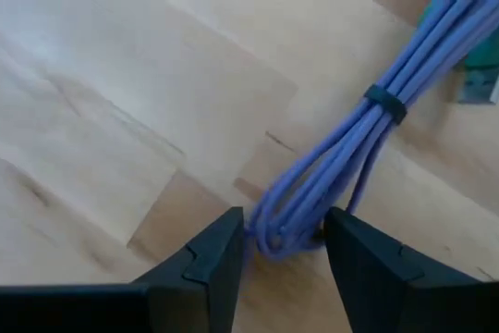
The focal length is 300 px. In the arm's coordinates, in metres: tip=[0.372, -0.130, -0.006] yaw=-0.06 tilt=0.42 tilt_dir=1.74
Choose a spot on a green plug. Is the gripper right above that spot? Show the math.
Green plug: at (492, 56)
Spot straight below the gripper: (288, 218)
Offset right in the image ≈ 0.071 m
Offset up in the image ≈ 0.056 m
Image right, in the arm's axes = (cos(yaw), sin(yaw)) = (cos(-0.06), sin(-0.06)) = (0.998, -0.060)
Image up, in the arm's axes = (-sin(yaw), cos(yaw)) = (0.060, 0.998)
Move = offset right · image right + offset up · image up = 0.071 · (0.998, -0.060) + 0.056 · (0.060, 0.998) = (0.074, 0.052) m
Goal = tip + move = (0.372, -0.130) + (0.074, 0.052) = (0.446, -0.078) m
Length of the move = √(0.074² + 0.052²) = 0.090 m
Lined up (within 0.02 m)? 0.090 ≥ 0.02, so no
